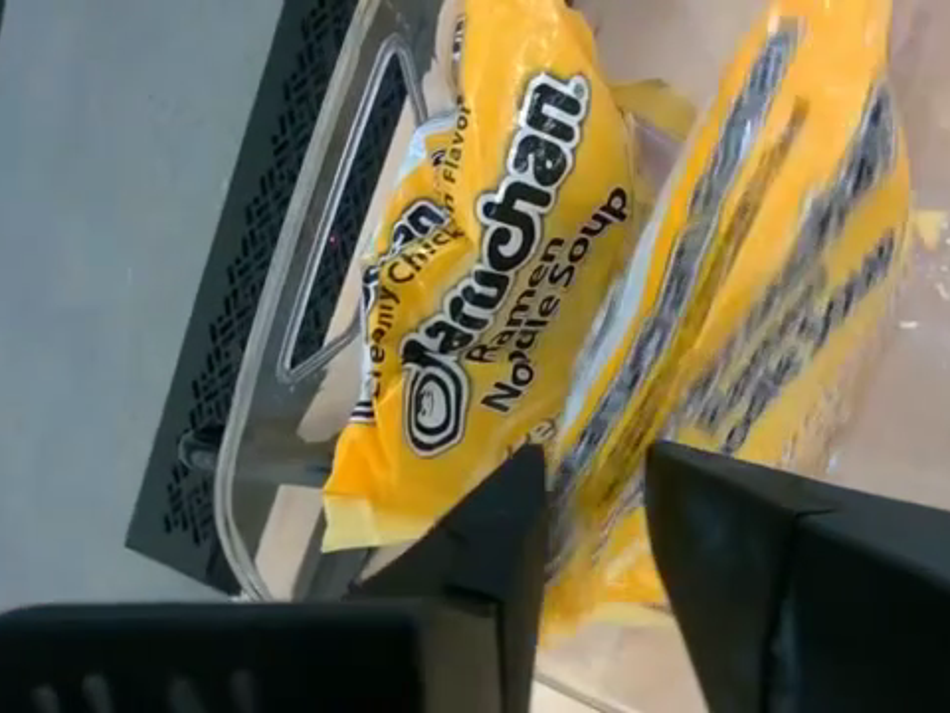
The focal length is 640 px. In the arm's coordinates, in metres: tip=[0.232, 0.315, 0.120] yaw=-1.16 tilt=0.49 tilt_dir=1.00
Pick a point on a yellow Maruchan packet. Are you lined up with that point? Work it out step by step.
Yellow Maruchan packet: at (503, 240)
Going straight down, the gripper lands at: (593, 474)
Gap right in the image ≈ -0.022 m
Gap up in the image ≈ 0.045 m
Image right, in the arm's axes = (cos(yaw), sin(yaw)) = (cos(-1.16), sin(-1.16)) = (0.399, -0.917)
Image up, in the arm's axes = (-sin(yaw), cos(yaw)) = (0.917, 0.399)
Move = gap right × image right + gap up × image up = -0.022 × (0.399, -0.917) + 0.045 × (0.917, 0.399) = (0.032, 0.038) m
New position = tip + move = (0.232, 0.315) + (0.032, 0.038) = (0.264, 0.353) m
Length of the move = √(0.032² + 0.038²) = 0.050 m
Lined up (within 0.02 m)? 0.050 ≥ 0.02, so no
